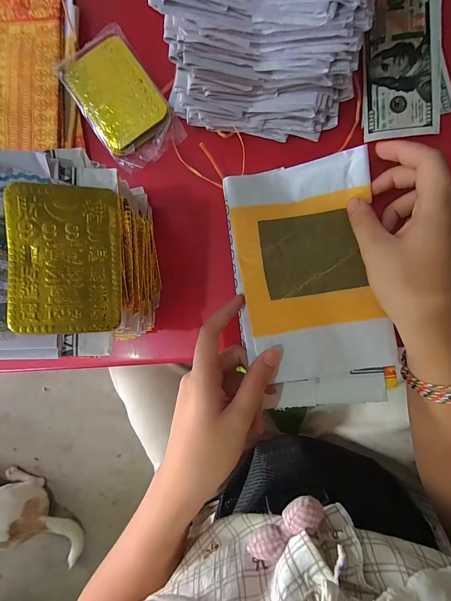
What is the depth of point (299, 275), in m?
0.240
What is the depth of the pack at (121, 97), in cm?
28.0
